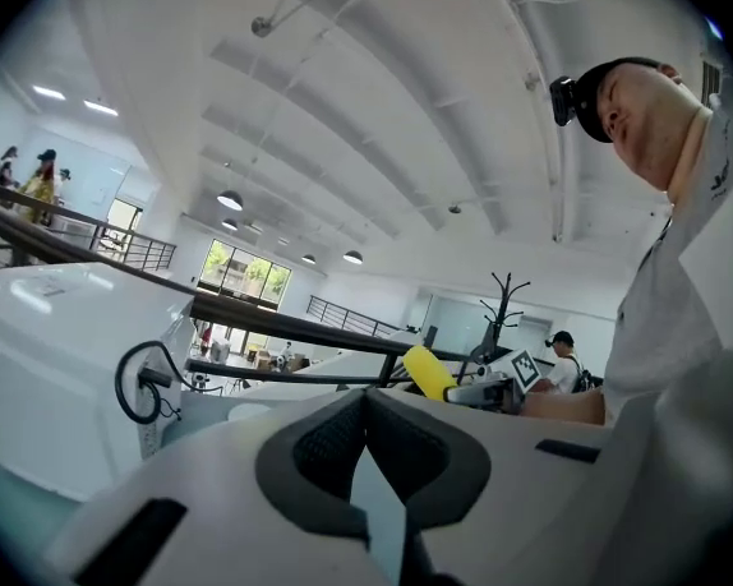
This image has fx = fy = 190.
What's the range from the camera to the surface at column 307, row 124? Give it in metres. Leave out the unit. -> 2.53
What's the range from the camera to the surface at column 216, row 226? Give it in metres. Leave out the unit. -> 5.06
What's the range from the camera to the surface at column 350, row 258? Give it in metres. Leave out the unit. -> 4.85
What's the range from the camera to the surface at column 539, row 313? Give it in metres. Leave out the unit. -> 3.66
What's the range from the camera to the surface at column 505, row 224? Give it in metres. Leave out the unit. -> 3.25
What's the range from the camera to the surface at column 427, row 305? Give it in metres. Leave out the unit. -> 5.15
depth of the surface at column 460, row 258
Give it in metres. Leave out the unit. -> 3.99
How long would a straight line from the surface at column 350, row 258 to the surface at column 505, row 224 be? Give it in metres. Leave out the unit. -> 3.55
